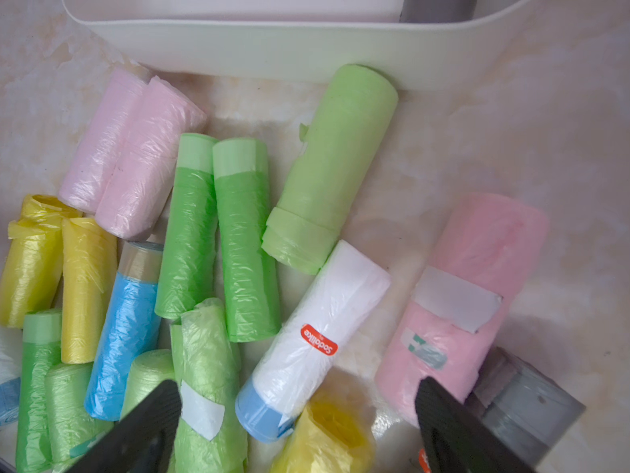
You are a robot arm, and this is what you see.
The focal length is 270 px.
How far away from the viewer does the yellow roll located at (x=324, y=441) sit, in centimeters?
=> The yellow roll located at (x=324, y=441) appears at a camera distance of 17.6 cm.
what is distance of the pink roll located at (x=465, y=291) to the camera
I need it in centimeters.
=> The distance from the camera to the pink roll located at (x=465, y=291) is 15.0 cm.
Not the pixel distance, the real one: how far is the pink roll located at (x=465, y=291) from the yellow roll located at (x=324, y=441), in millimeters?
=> The yellow roll located at (x=324, y=441) lies at a distance from the pink roll located at (x=465, y=291) of about 125 mm.
